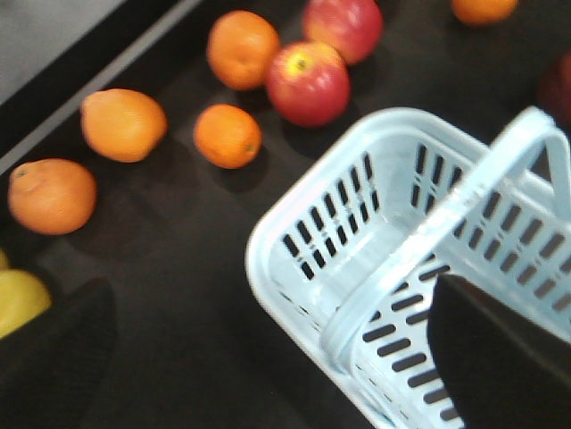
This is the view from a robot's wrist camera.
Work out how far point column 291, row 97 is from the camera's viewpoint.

47.3 centimeters

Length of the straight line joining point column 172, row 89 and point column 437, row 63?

35.1 centimeters

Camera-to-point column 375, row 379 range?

39.0 centimeters

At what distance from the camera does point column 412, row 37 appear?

55.3 centimeters

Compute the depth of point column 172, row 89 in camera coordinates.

62.5 centimeters

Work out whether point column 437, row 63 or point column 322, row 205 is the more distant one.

Point column 437, row 63

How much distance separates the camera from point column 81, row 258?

54.3 centimeters

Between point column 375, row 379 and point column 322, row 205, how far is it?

16.3 centimeters

